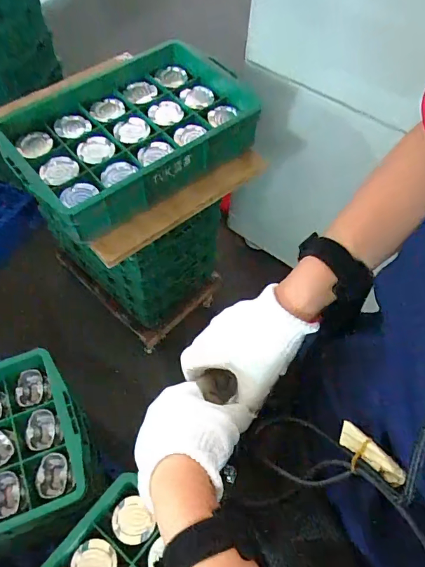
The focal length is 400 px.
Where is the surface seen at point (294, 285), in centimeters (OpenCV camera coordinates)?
(7.2, 0.3, 35.6)

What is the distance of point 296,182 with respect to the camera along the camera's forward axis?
96.4 cm

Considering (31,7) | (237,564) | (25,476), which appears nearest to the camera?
(237,564)

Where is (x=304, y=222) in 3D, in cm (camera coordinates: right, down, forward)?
(23.4, -15.4, 105.6)

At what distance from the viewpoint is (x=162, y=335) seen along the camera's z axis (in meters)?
1.285

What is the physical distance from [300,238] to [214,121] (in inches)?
15.09

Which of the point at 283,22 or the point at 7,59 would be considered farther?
the point at 7,59

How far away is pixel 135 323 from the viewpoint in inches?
48.38

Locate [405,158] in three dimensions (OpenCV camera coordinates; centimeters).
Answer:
(15.7, -10.0, 34.3)

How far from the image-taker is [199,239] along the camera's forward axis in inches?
42.80

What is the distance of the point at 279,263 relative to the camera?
4.187ft

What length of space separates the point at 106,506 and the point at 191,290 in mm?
684

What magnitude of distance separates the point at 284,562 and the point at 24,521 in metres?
0.551

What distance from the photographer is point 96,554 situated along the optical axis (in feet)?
2.146

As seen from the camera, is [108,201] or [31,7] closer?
[108,201]

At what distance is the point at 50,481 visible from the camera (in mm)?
731

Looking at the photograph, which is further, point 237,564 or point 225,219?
point 225,219

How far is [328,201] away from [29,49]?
891 millimetres

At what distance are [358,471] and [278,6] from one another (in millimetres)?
932

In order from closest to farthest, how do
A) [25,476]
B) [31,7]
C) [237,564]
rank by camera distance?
[237,564] → [25,476] → [31,7]

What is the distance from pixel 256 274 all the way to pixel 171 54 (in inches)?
25.03

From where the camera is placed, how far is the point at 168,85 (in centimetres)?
94.0

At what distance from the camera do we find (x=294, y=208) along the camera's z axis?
1017mm
